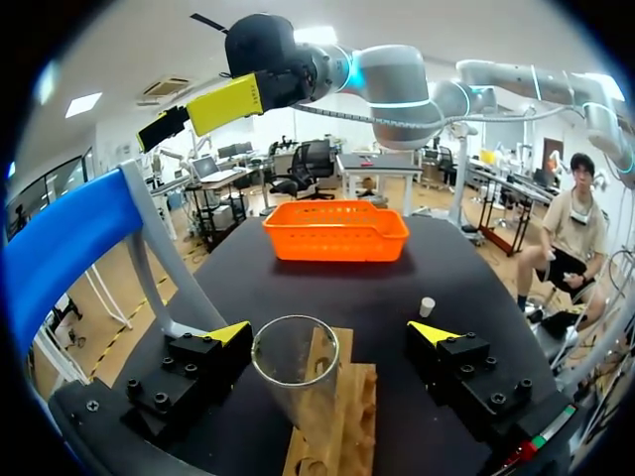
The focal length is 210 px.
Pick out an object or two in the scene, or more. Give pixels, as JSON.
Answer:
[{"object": "test tube", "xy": [296, 390]}]

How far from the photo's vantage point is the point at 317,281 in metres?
0.391

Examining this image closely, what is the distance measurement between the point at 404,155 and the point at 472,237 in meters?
3.372

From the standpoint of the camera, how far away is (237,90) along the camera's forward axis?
3.16 inches

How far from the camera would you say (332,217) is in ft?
1.725

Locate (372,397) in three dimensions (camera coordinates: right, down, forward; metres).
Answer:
(0.049, 0.160, 0.182)

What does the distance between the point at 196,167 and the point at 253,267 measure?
1919 mm

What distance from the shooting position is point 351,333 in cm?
18.7

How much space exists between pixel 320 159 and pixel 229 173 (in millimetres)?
1506

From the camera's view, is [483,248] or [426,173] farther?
[426,173]

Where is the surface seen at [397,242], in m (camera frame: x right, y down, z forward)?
(0.137, -0.011, 0.397)

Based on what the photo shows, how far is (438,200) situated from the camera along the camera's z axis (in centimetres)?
319.0

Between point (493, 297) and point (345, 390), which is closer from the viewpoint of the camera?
point (345, 390)

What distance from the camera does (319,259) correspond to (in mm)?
443

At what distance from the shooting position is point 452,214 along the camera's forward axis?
2099 millimetres

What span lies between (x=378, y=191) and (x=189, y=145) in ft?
16.351

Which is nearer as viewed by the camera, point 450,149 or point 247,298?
point 247,298

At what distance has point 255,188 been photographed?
4316mm
